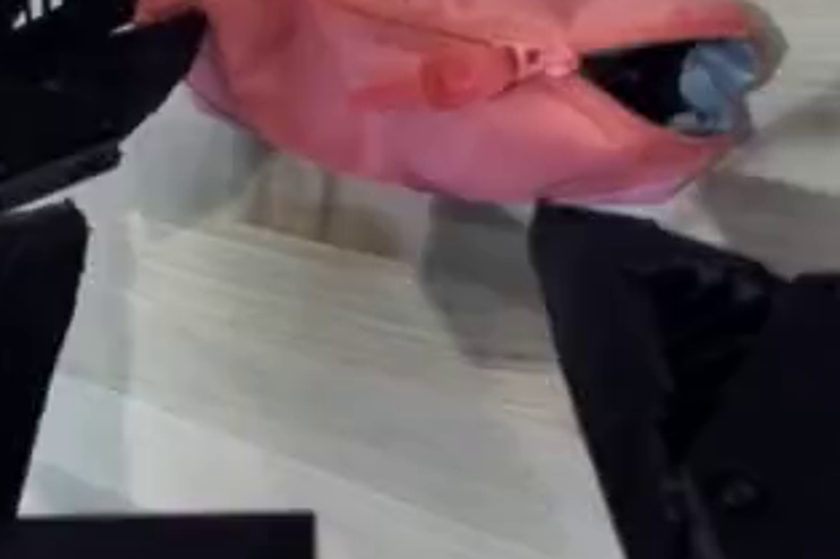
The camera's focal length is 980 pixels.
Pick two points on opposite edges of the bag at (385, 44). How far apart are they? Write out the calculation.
Physical size ≈ 20.0 cm
Edges: (141, 0), (743, 109)
Size in pixels = √((743 − 141)² + (109 − 0)²) = 612 px
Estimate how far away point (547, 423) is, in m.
0.360
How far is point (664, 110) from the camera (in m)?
0.303
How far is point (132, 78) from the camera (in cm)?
32.8
